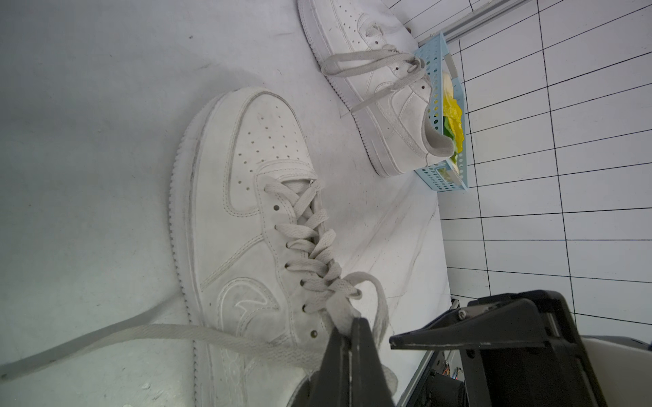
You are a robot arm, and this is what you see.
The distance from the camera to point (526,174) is 54.8 cm.
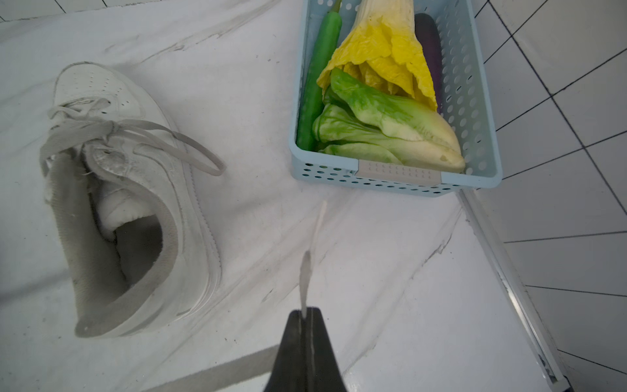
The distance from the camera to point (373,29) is 23.7 cm.
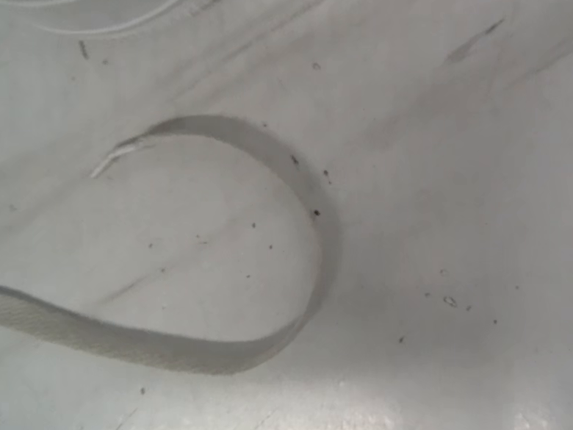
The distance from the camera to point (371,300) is 13.3 cm.
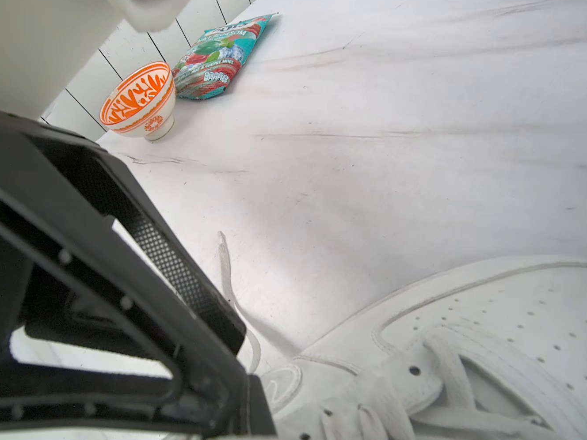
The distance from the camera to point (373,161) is 26.9 cm.
